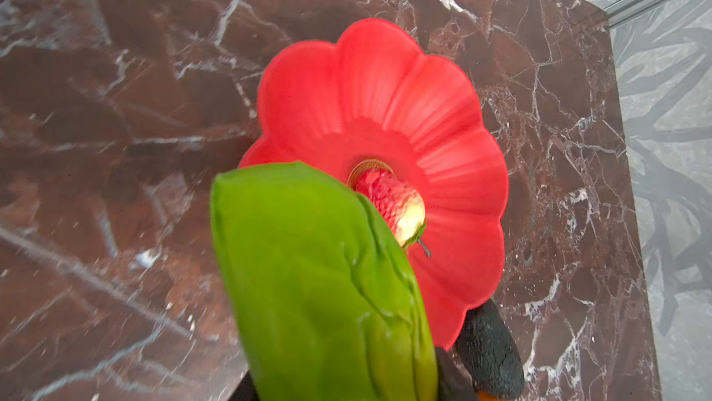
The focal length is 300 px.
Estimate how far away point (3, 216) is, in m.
0.169
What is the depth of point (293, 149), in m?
0.233
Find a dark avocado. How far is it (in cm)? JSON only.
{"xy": [486, 347], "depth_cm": 27.8}
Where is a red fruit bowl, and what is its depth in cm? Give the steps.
Pixel: (356, 100)
Opposite edges: (279, 53), (504, 257)
Span in the image = √((504 - 279)² + (257 - 53)²) = 304 px
True span ≈ 25.5 cm
Distance = focal length · true span / span in the image = 300 · 25.5 / 304 = 25.2 cm
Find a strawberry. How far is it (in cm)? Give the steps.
Pixel: (398, 200)
Opposite edges: (368, 169), (421, 233)
Span in the image = √((421 - 368)² + (233 - 169)²) = 83 px
True span ≈ 6.7 cm
Distance = focal length · true span / span in the image = 300 · 6.7 / 83 = 24.2 cm
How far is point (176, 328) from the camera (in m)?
0.201
